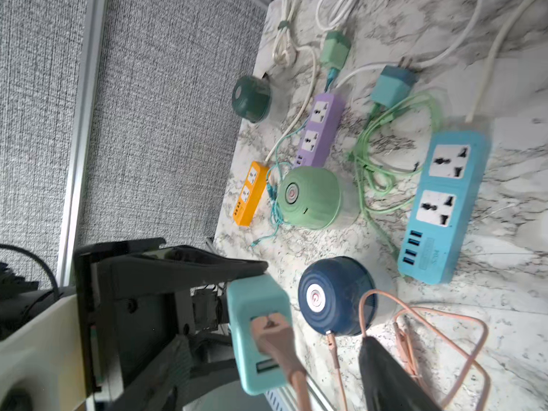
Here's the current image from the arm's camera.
The blue power strip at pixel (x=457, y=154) sits 28 cm from the gripper's fingertips.
From the hand's current position, the teal adapter at pixel (x=396, y=79) is to the right.
The axial distance from the jaws to the teal adapter at pixel (x=396, y=79) is 31 cm.
